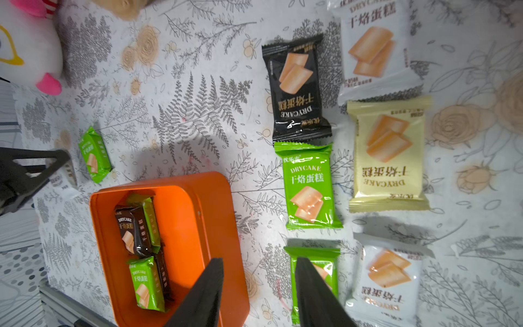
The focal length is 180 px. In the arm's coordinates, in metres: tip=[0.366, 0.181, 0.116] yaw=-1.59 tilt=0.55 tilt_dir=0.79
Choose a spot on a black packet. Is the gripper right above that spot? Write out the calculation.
Black packet: pixel (300, 123)
Where the gripper would land: (297, 212)
Error right in the image: about 0.003 m
Error up in the image: about 0.077 m
Image right, in the arm's axes = (cos(yaw), sin(yaw)) = (cos(-1.59), sin(-1.59)) = (-0.019, -1.000)
Image up, in the arm's axes = (-sin(yaw), cos(yaw)) = (1.000, -0.019)
Move = error right * image right + error up * image up = 0.003 * (-0.019, -1.000) + 0.077 * (1.000, -0.019) = (0.077, -0.004) m
New position = tip + move = (0.366, 0.181) + (0.077, -0.004) = (0.443, 0.177) m
Length of the move = sqrt(0.077^2 + (-0.004)^2) = 0.077 m
Lined up (within 0.02 m)? 0.077 >= 0.02, so no
